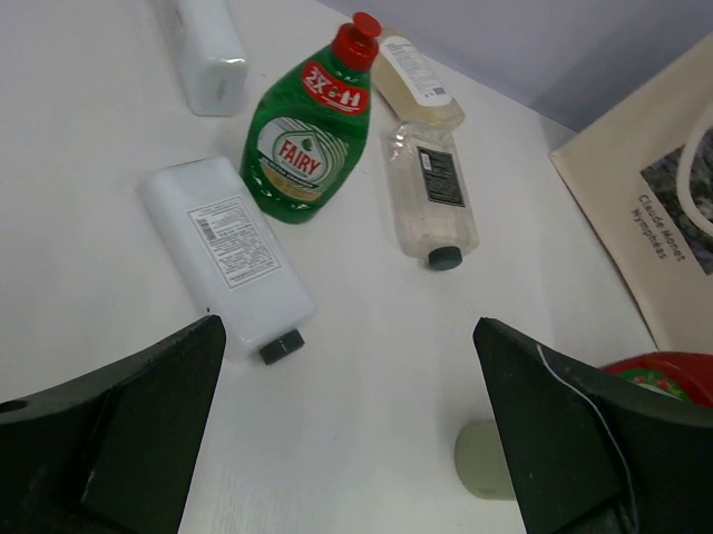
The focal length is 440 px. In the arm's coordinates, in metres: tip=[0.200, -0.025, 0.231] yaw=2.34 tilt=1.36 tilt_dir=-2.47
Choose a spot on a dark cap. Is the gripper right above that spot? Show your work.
Dark cap: pixel (291, 342)
Going straight down, the gripper lands at: (230, 418)
Offset right in the image ≈ 0.033 m
Offset up in the image ≈ 0.056 m
Image right, in the arm's axes = (cos(yaw), sin(yaw)) = (cos(2.34), sin(2.34)) = (-0.696, 0.718)
Image up, in the arm's axes = (-sin(yaw), cos(yaw)) = (-0.718, -0.696)
Move = offset right · image right + offset up · image up = 0.033 · (-0.696, 0.718) + 0.056 · (-0.718, -0.696) = (-0.063, -0.015) m
Target = tip + move = (0.200, -0.025) + (-0.063, -0.015) = (0.137, -0.040) m
Distance to move = √((-0.063)² + (-0.015)²) = 0.065 m
Lined up (within 0.02 m)? 0.065 ≥ 0.02, so no
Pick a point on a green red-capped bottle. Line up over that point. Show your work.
Green red-capped bottle: pixel (308, 132)
Going straight down, the gripper lands at: (230, 418)
Offset right in the image ≈ 0.010 m
Offset up in the image ≈ 0.197 m
Image right, in the arm's axes = (cos(yaw), sin(yaw)) = (cos(2.34), sin(2.34)) = (-0.696, 0.718)
Image up, in the arm's axes = (-sin(yaw), cos(yaw)) = (-0.718, -0.696)
Move = offset right · image right + offset up · image up = 0.010 · (-0.696, 0.718) + 0.197 · (-0.718, -0.696) = (-0.148, -0.130) m
Target = tip + move = (0.200, -0.025) + (-0.148, -0.130) = (0.052, -0.155) m
Distance to move = √((-0.148)² + (-0.130)²) = 0.197 m
Lined up before moving (within 0.02 m)? 0.197 ≥ 0.02, so no
